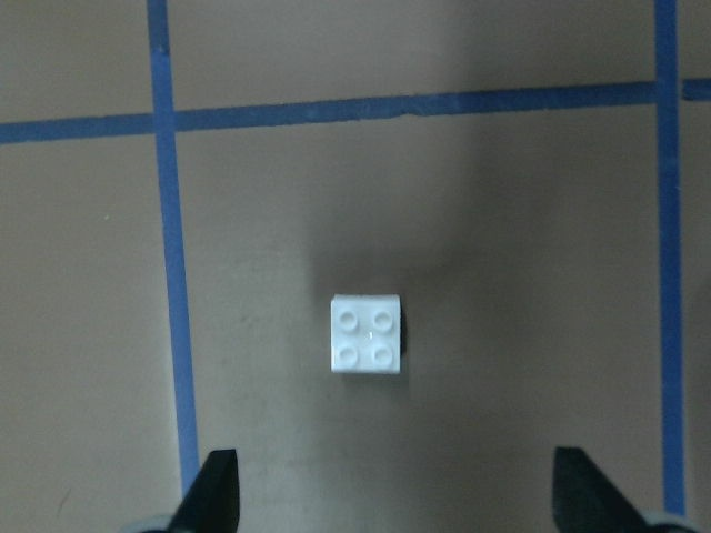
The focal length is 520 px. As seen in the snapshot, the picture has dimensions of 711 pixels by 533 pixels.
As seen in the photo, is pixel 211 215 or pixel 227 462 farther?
pixel 211 215

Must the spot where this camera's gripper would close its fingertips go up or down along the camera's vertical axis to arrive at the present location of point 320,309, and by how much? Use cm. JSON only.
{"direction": "up", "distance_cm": 3.7}

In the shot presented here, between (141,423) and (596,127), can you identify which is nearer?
(596,127)

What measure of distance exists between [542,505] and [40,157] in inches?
12.01

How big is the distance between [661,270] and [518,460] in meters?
0.11

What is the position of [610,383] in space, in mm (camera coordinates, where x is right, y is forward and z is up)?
(122, 249, -56)

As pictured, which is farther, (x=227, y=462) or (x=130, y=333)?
(x=130, y=333)

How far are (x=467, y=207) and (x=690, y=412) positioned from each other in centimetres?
14.6

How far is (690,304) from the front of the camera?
0.24 metres

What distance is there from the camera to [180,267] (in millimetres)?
258

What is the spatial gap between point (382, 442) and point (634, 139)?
189 mm

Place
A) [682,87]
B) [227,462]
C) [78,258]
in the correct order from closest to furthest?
[227,462], [682,87], [78,258]

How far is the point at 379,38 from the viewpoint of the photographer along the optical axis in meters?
0.24

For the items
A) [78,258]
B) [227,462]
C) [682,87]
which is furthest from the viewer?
[78,258]

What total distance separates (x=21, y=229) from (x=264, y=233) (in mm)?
125

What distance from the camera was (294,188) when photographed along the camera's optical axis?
25.1 centimetres

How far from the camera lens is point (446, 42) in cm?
24.1

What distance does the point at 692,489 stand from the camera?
25.0 centimetres

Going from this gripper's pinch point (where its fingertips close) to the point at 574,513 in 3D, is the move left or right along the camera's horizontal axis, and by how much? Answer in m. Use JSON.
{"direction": "right", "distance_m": 0.042}

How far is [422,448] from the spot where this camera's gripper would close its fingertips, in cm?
10.5

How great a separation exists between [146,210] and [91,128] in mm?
48

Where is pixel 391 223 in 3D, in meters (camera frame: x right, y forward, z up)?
(0.016, 0.250, 0.022)

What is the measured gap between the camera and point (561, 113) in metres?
0.24

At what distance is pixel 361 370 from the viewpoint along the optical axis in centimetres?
23.7

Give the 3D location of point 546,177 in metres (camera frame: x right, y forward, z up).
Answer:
(0.088, 0.243, 0.043)

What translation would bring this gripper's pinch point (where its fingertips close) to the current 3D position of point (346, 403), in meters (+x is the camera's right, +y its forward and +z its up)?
(-0.019, 0.099, -0.010)

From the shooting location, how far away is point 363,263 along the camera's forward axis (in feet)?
0.83
